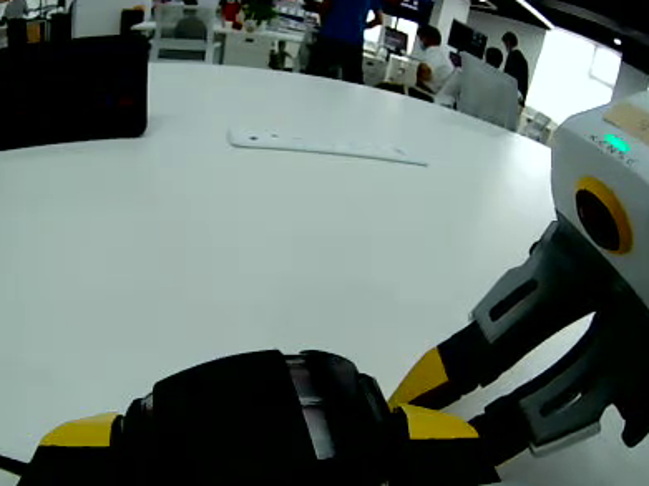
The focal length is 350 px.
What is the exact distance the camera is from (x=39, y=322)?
0.491ft

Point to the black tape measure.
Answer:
(251, 445)

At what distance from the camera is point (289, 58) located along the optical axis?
9.635 feet

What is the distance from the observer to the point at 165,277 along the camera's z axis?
0.678ft

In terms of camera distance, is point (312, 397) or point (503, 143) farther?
point (503, 143)

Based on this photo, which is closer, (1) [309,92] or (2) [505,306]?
(2) [505,306]

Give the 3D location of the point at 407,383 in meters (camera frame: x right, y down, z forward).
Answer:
(0.042, 0.068, 0.159)

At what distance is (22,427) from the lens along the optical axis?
103 millimetres

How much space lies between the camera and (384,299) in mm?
243

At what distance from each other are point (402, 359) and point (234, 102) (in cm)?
48.4

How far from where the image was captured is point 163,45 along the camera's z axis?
2.212m

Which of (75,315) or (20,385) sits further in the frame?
(75,315)

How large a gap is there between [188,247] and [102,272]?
63 millimetres

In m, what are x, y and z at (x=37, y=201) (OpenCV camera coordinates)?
(-0.241, -0.037, 0.227)

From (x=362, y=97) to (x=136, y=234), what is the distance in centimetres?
68.7

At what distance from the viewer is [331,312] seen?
0.221 meters

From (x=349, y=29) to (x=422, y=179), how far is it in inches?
93.88

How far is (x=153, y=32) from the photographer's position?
221.8 cm
